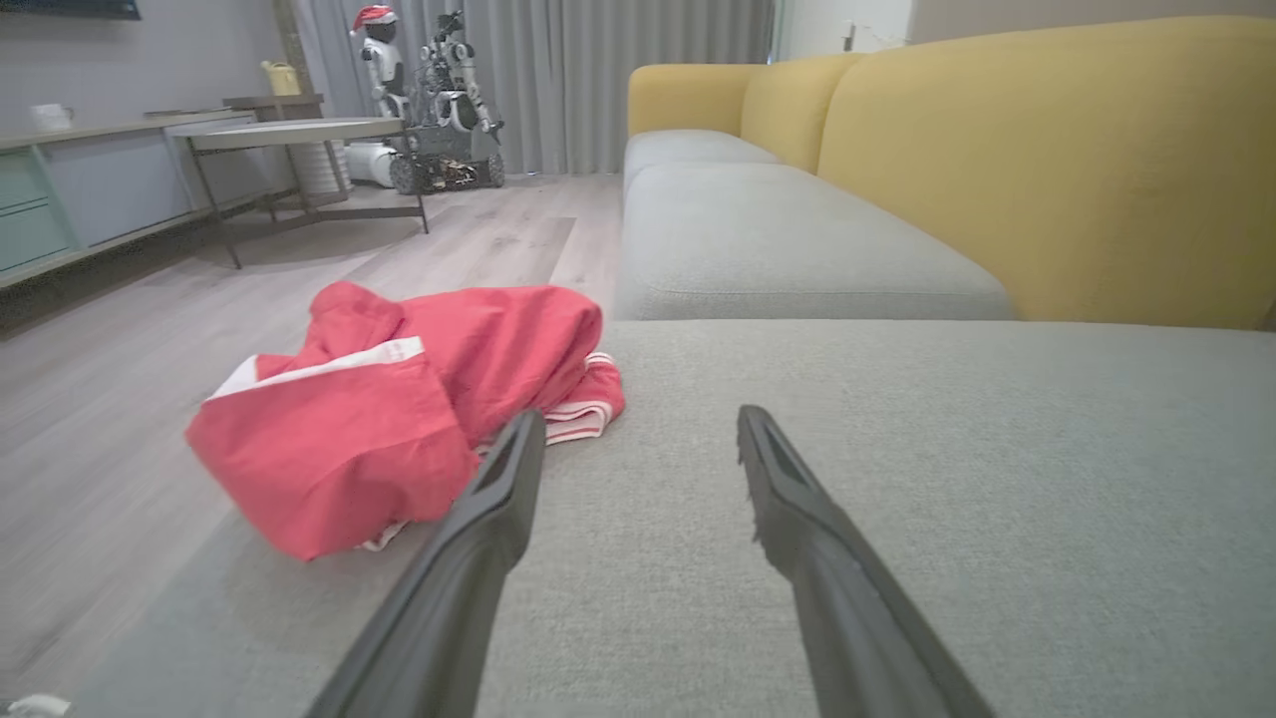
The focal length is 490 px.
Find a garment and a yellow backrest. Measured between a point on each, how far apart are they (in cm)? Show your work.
Garment: at (339, 435), depth ≈ 21.5 cm
Yellow backrest: at (1065, 146), depth ≈ 63.9 cm
Gap across the image ≈ 79.5 cm
Depth gap = 63.9 - 21.5 = 42.4 cm
Straight-line distance = sqrt(gap across the image^2 + depth gap^2) = sqrt(79.5^2 + 42.4^2) = 90.1 cm
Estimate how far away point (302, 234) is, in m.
2.164
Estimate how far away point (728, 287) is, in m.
0.665
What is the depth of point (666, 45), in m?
3.238
